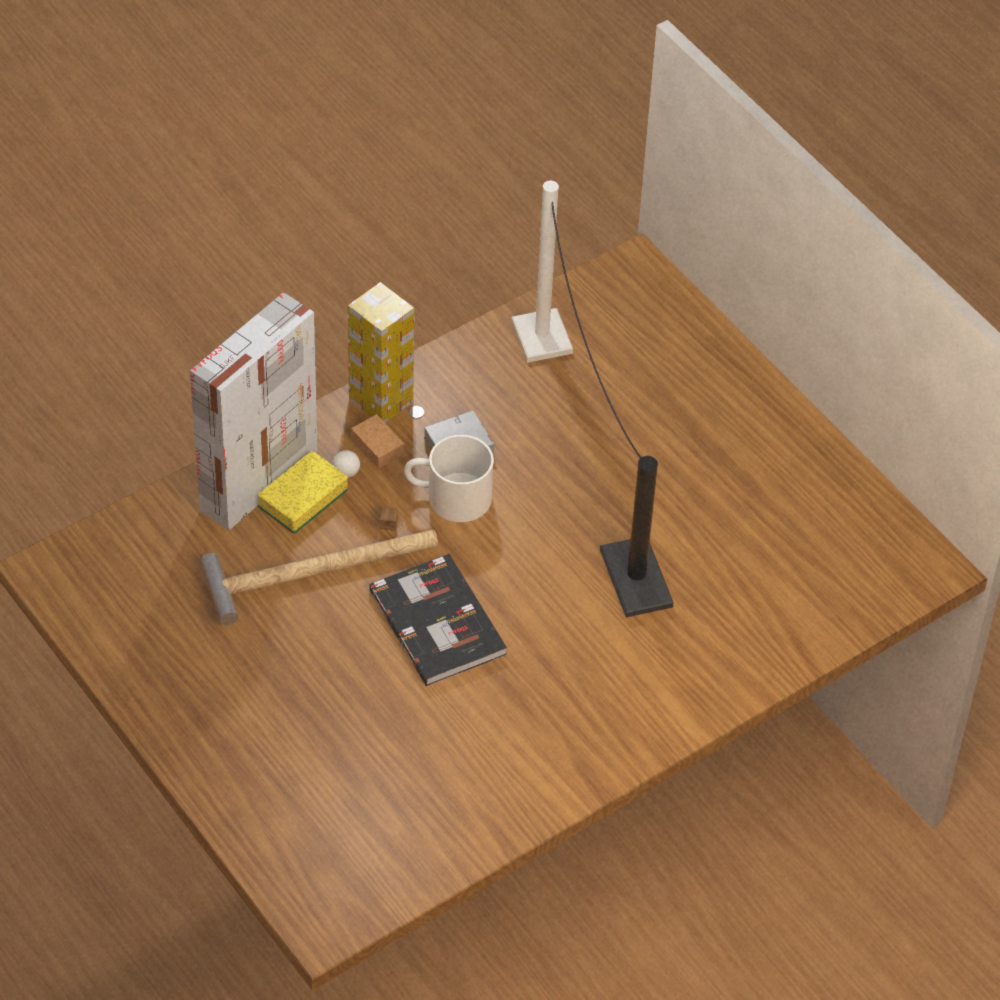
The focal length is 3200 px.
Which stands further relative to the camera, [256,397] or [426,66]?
[426,66]

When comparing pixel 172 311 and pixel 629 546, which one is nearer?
pixel 629 546

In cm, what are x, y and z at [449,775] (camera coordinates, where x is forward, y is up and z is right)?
(433.4, -37.4, -6.8)

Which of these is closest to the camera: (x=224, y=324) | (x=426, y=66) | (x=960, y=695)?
(x=960, y=695)

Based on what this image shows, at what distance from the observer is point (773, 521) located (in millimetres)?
4625

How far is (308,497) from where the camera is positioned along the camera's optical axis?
15.049 feet

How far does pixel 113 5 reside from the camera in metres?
6.201

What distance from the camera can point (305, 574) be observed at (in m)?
4.522

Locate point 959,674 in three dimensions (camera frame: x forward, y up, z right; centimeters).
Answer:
(476.6, -26.0, 68.5)

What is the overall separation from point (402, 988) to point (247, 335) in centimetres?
108.8

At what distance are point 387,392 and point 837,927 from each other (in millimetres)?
1105

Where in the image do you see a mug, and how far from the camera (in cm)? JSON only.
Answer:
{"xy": [457, 477], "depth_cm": 465.4}

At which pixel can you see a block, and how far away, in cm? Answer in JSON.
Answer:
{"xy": [388, 518], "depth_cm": 457.8}

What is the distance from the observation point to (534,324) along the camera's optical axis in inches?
190.19

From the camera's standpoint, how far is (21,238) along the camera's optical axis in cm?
580.9

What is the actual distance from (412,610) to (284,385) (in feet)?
1.192

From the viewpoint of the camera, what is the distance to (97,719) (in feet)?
16.906

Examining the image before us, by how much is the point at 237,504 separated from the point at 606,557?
53.2 centimetres

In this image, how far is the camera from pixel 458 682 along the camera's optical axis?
443.1cm
